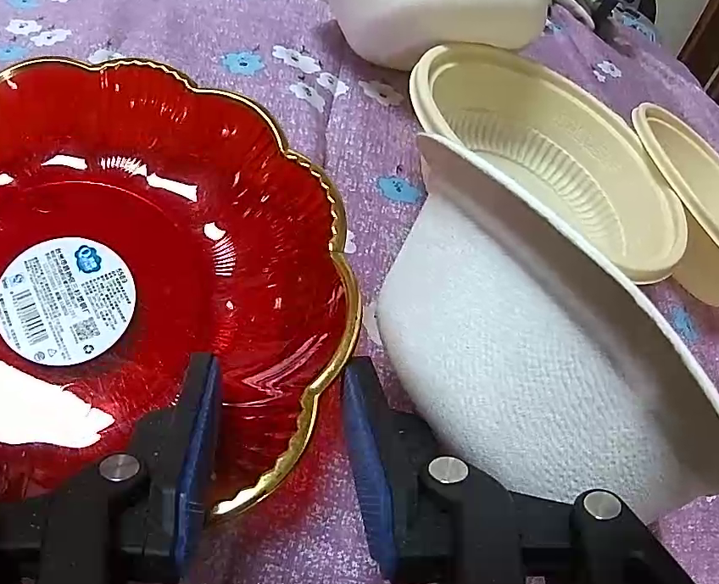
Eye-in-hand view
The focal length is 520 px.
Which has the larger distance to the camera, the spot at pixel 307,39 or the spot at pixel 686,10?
From the camera's viewpoint, the farther of the spot at pixel 307,39 and the spot at pixel 686,10 is the spot at pixel 686,10.

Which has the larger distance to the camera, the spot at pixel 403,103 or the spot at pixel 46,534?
From the camera's viewpoint, the farther of the spot at pixel 403,103 and the spot at pixel 46,534 is the spot at pixel 403,103.

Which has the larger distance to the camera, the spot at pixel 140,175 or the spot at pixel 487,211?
From the camera's viewpoint, the farther of the spot at pixel 140,175 and the spot at pixel 487,211 is the spot at pixel 140,175.

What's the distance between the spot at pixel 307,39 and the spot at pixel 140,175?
From the spot at pixel 307,39 to the spot at pixel 140,175 it is 0.162 meters.

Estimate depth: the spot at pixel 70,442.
The distance from the camera to the spot at pixel 70,442 comes out to 0.119 meters.

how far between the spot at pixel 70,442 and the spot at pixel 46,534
In the real scene, the spot at pixel 70,442 and the spot at pixel 46,534 are separated by 0.070 meters, point to point.

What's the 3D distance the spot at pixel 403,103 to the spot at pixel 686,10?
The distance from the spot at pixel 403,103 to the spot at pixel 686,10 is 1.868 meters.

